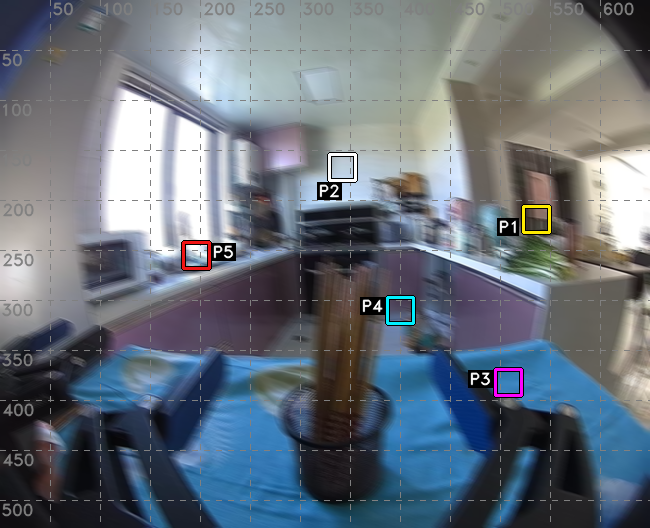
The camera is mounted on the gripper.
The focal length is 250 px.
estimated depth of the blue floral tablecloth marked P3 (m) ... 0.28
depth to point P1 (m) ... 2.57
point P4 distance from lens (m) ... 2.49
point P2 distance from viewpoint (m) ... 2.81
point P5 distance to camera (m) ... 1.72
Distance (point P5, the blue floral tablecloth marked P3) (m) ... 1.95
